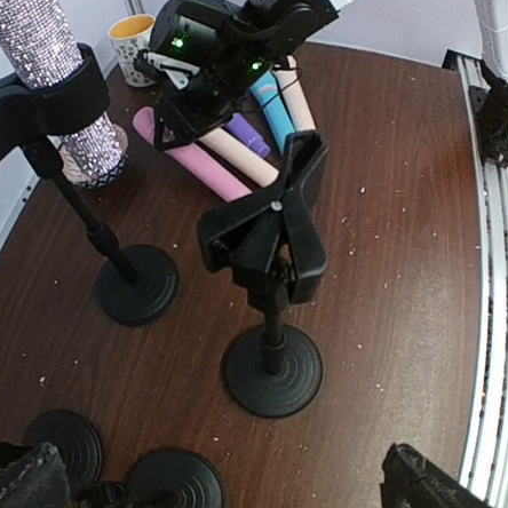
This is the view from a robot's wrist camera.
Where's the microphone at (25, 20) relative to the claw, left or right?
left

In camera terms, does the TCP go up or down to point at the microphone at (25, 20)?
up

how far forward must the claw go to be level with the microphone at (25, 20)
0.124 meters

